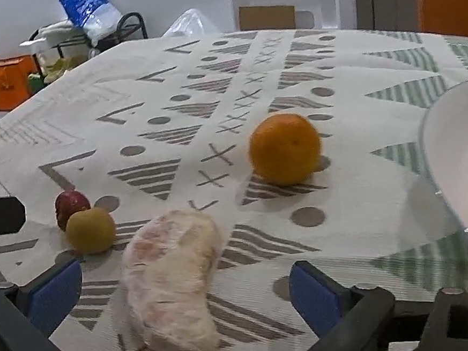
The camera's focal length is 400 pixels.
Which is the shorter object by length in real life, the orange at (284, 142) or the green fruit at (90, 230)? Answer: The green fruit.
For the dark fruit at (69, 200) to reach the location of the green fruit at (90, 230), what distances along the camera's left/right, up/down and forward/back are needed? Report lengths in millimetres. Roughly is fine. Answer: Right by 18 millimetres, down by 14 millimetres, back by 22 millimetres.
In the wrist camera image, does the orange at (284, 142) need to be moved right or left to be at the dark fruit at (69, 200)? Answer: Left.
